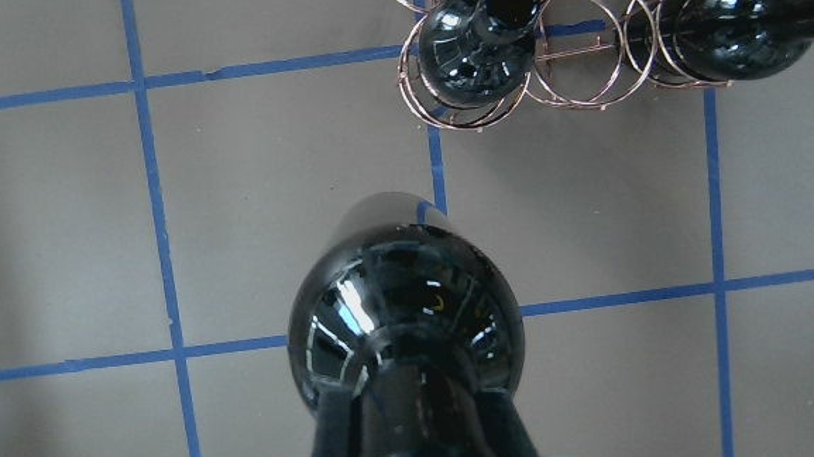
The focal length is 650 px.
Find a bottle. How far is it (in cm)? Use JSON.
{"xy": [470, 78], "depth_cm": 38.2}
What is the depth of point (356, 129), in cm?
55.8
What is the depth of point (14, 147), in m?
0.558
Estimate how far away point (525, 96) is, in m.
0.555
